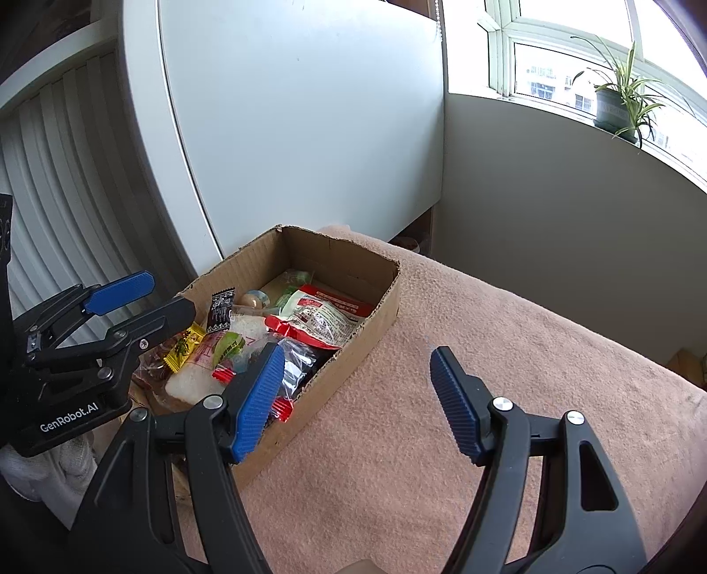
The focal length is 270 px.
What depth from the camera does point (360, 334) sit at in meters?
0.19

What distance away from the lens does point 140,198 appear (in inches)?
11.19

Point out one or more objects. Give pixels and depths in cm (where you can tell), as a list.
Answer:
- white panel (301, 124): 31.7 cm
- yellow candy (184, 347): 19.6 cm
- open cardboard box (380, 300)
- black sachet (220, 309): 22.5 cm
- red-and-white packet (318, 320): 22.1 cm
- pink cloth (486, 336): 24.0 cm

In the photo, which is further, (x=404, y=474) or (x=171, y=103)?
(x=171, y=103)

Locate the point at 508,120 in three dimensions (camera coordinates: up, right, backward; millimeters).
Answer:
(379, 367, -491)

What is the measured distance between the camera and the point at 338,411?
0.20 metres

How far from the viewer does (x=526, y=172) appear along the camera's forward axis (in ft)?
1.75

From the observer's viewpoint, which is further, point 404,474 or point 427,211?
point 427,211

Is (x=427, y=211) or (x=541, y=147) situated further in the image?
(x=427, y=211)

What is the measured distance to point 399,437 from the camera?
0.18m

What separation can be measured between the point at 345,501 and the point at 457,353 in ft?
0.53

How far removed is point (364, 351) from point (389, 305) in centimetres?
4.4

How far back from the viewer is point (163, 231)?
0.33 meters

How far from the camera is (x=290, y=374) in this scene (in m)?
0.15

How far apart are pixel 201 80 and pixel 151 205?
20.0 centimetres

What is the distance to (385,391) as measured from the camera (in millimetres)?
212

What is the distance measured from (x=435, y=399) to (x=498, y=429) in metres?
0.15

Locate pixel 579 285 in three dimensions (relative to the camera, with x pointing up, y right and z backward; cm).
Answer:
(-1.9, 62.3, -56.4)
